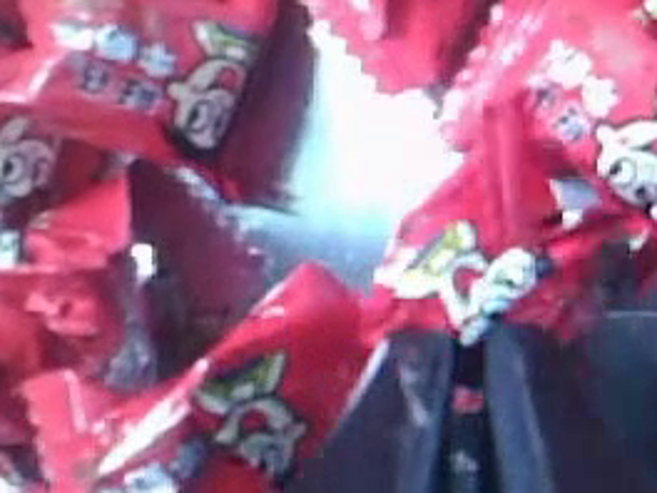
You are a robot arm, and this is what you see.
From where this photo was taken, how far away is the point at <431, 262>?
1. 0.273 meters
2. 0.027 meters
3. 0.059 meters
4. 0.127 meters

4. 0.127 meters

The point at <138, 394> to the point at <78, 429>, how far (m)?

0.007 meters

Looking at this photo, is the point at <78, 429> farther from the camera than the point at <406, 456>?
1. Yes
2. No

1. Yes

